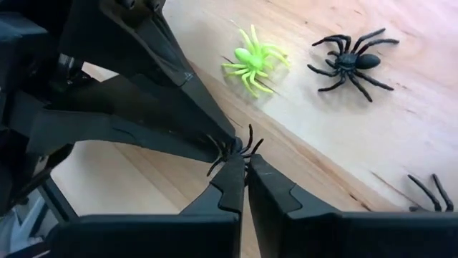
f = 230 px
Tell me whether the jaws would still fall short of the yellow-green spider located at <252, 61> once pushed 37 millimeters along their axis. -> No.
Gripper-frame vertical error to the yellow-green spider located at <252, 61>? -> Up 47 millimeters.
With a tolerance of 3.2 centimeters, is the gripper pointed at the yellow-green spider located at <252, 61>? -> No.
